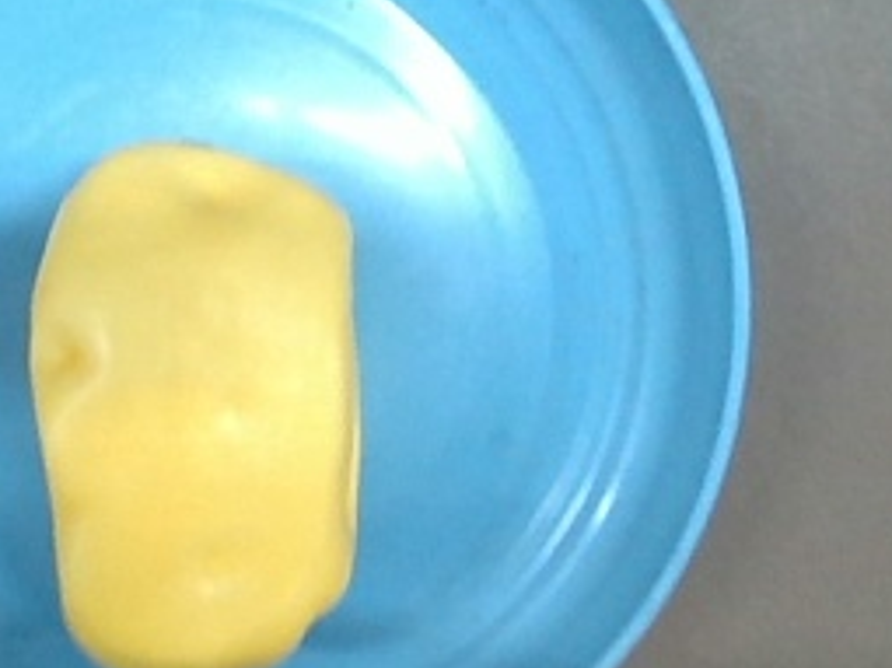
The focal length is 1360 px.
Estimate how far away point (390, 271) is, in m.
0.250
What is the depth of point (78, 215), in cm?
21.4
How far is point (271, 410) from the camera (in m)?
0.212
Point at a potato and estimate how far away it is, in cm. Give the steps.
Location: (194, 414)
Edge pixels: (36, 416), (358, 416)
Size in the image = 358 − 36 = 322 px
Actual size ≈ 5.1 cm
Depth = focal length × actual size ÷ size in the image = 1360 × 5.1 ÷ 322 = 21.5 cm
